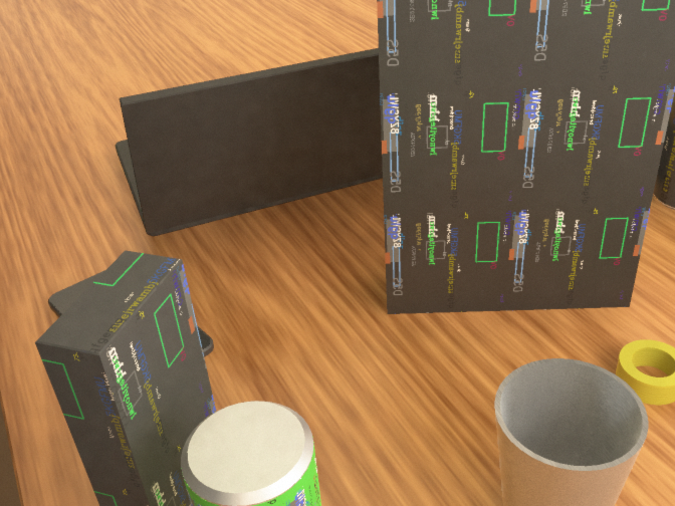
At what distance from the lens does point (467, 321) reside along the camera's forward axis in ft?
2.045

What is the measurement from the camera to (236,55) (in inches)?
46.04

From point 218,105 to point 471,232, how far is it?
233 mm

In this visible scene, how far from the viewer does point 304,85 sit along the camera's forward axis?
644 mm

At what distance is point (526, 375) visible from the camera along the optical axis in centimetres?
43.2

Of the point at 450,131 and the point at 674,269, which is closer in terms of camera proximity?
the point at 450,131

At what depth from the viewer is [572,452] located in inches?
18.07

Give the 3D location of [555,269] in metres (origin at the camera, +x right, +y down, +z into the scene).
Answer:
(0.179, 0.014, 0.604)

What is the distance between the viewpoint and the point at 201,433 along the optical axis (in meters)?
0.383

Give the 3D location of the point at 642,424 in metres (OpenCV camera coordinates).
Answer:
(0.162, 0.091, 0.390)

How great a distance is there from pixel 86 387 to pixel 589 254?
39.5cm

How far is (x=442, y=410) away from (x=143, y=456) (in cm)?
22.2

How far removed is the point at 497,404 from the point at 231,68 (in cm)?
83.8

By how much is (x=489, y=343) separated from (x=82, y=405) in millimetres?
325

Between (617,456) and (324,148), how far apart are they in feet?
1.380

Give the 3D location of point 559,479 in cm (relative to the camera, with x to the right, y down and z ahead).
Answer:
(11.4, 11.6, 37.7)

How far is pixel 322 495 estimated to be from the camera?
49.2cm

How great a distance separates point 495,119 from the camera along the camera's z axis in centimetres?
53.0

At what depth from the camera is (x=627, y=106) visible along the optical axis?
520mm
